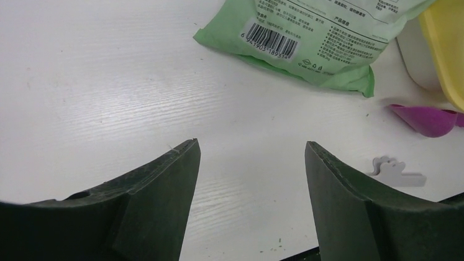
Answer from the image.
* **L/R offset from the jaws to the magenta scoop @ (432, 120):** Right by 25.6 centimetres.
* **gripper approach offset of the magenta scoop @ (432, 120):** 16.4 centimetres.
